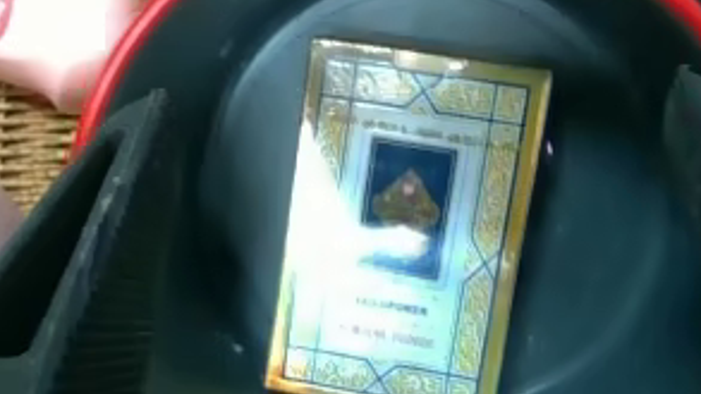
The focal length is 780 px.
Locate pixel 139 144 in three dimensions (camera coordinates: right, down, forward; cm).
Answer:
(-2.9, -0.7, 10.5)

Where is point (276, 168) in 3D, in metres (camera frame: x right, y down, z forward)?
(-0.017, -0.007, 0.178)

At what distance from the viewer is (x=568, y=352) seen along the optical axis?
0.174m

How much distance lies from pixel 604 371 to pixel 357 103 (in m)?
0.079

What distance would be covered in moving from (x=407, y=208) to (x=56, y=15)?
13.6 cm

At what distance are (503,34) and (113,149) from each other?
9.2 cm

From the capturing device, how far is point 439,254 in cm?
17.1

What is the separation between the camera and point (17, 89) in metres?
0.261

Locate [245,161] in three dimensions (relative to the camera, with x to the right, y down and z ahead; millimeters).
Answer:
(-24, -9, 179)

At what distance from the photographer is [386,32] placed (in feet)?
0.552

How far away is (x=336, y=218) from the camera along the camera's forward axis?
17.4 cm

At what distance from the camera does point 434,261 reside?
0.563 feet

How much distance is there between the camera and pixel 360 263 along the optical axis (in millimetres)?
174

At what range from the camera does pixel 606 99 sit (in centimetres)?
16.5

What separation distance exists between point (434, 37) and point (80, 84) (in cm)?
12.2

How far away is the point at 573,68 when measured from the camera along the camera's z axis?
165 mm
